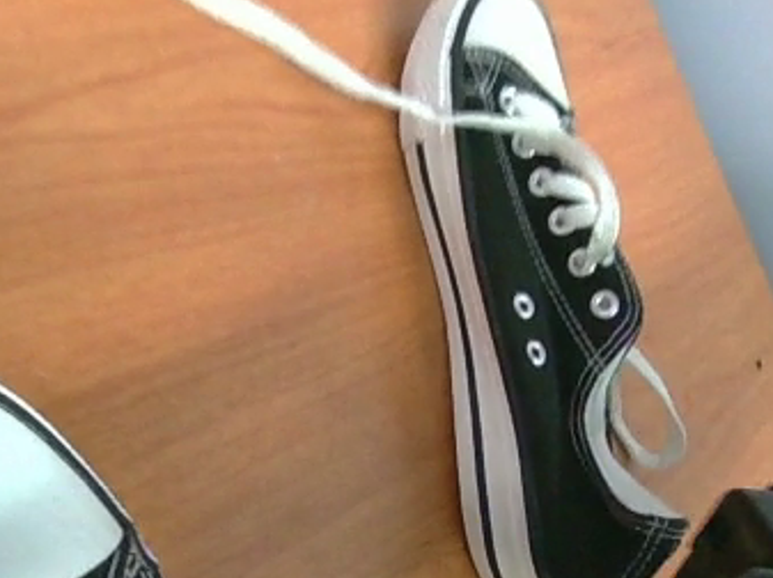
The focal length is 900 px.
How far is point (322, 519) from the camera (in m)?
0.271
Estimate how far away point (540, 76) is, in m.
0.351
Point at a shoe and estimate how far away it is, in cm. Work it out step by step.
Pixel: (517, 200)
Endpoints: (443, 308), (631, 277)
Size in pixels = √((631 - 443)² + (308 - 277)²) = 191 px
Actual size ≈ 6.8 cm
Distance = focal length × actual size / size in pixels = 900 × 6.8 / 191 = 32.0 cm
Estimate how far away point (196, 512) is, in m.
0.241
